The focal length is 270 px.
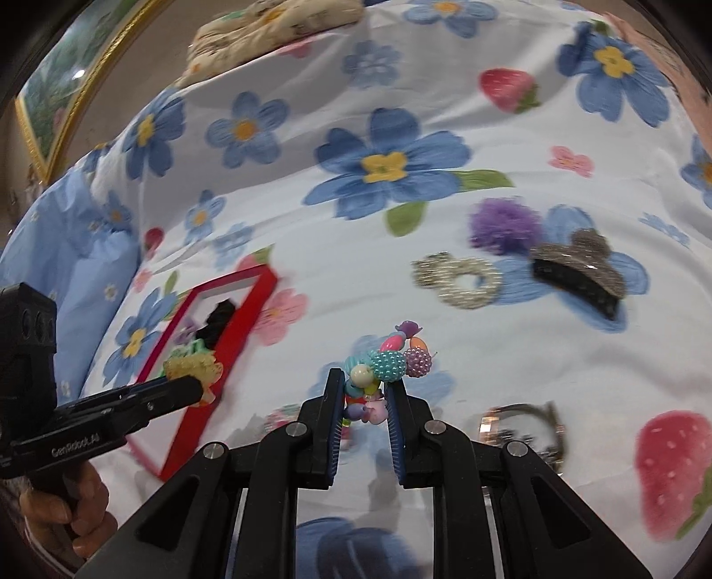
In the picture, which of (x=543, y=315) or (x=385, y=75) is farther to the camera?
(x=385, y=75)

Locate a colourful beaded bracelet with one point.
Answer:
(387, 361)

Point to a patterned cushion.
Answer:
[276,22]

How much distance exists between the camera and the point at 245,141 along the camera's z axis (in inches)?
17.45

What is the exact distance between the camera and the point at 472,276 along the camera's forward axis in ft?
0.751

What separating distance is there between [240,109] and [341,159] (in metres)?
0.244

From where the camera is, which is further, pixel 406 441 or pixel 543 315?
pixel 543 315

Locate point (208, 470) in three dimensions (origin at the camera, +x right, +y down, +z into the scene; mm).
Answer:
(-43, 47, 58)

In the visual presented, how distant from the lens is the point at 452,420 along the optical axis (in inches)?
6.42

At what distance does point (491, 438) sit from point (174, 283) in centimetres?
62.1

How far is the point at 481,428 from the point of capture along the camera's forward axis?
146 mm

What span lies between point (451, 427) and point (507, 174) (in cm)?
37.0

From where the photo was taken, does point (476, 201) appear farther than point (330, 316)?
Yes

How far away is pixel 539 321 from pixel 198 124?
26.14 inches

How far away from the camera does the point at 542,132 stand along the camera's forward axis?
32.0 centimetres

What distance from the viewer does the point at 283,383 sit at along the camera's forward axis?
236mm

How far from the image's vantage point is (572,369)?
14.5 cm

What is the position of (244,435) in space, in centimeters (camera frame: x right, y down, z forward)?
(-10.5, 11.6, 21.0)

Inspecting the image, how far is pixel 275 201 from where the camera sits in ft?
1.563
